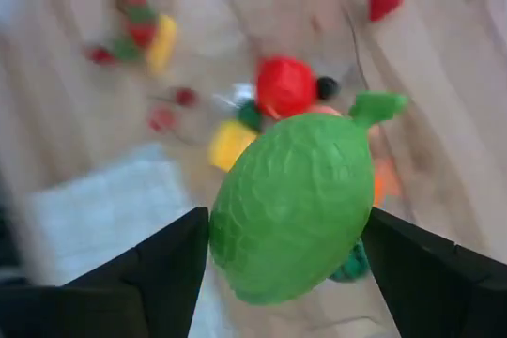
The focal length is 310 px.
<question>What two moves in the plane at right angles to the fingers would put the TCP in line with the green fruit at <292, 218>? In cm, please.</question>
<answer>left by 0.3, up by 1.3</answer>
